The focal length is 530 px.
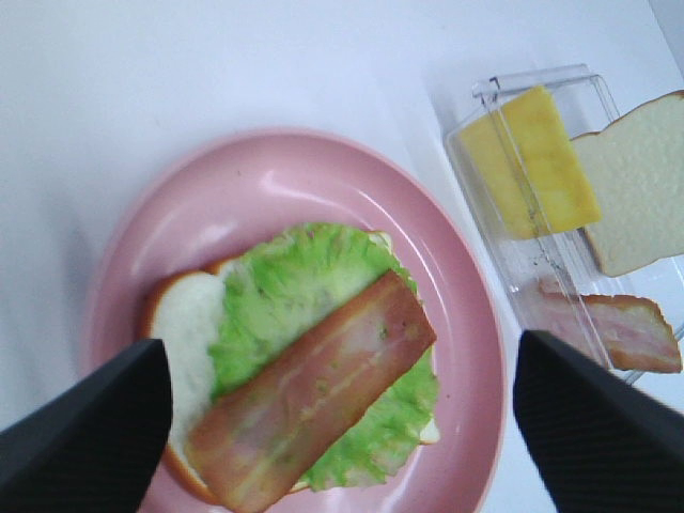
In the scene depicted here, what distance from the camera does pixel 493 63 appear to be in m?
0.407

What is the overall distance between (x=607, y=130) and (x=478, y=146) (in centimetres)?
10.6

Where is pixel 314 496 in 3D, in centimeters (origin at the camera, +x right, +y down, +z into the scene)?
(-1.2, 11.9, 24.1)

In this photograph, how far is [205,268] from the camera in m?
0.228

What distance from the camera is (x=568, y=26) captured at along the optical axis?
0.482m

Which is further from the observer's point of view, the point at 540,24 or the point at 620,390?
the point at 540,24

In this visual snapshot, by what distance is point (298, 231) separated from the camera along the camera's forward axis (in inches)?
9.46

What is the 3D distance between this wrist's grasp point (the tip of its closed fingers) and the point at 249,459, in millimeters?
108

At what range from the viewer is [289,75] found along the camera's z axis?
0.299 meters

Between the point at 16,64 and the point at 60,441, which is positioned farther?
the point at 16,64

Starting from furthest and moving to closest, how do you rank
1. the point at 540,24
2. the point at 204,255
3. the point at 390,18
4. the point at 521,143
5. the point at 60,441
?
1. the point at 540,24
2. the point at 390,18
3. the point at 521,143
4. the point at 204,255
5. the point at 60,441

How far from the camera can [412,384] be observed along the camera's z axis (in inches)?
10.07

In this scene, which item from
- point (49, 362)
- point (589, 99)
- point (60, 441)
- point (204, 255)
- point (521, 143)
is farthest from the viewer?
point (589, 99)

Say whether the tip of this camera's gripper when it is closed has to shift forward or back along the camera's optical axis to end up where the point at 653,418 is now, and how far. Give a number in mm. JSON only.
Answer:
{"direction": "back", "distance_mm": 40}

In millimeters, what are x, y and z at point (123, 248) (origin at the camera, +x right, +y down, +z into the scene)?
(-85, 6, 208)

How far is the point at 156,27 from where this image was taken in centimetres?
26.1

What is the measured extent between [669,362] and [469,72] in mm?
231

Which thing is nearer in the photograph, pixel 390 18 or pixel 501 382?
pixel 501 382

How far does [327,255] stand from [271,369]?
0.191 ft

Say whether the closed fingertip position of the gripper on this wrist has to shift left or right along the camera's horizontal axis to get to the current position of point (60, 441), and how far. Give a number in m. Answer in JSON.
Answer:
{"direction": "left", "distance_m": 0.040}

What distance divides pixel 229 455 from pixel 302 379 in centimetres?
4.0

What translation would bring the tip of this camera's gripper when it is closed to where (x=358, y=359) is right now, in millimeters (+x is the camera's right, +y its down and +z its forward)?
(8, 25, 116)

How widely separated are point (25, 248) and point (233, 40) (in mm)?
148

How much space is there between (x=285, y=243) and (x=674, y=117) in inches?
10.73

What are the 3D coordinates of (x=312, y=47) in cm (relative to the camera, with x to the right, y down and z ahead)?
(-1.6, -11.0, 31.3)

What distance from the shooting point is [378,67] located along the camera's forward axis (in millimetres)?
339

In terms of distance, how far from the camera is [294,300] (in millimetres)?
233
